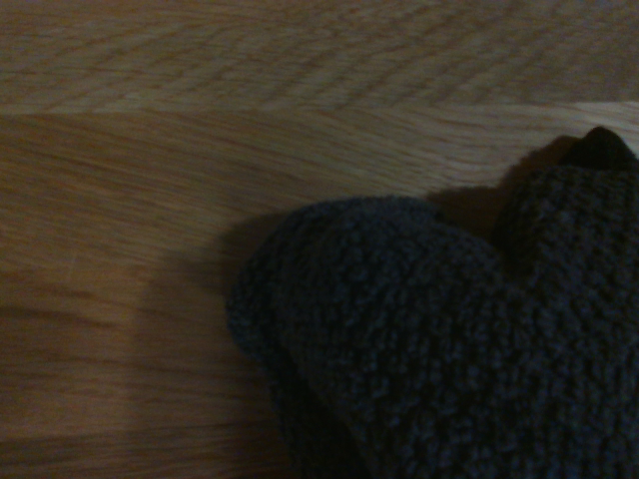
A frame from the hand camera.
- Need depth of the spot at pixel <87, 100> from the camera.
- 19.1 cm
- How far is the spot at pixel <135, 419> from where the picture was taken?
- 18.0 cm
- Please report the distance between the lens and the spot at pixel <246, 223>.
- 19.0 cm
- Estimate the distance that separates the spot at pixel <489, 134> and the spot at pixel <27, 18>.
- 15.3 cm
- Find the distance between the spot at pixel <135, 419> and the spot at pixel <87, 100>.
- 9.9 cm
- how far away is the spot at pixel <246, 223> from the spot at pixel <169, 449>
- 7.1 cm
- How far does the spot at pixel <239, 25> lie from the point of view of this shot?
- 19.8 cm
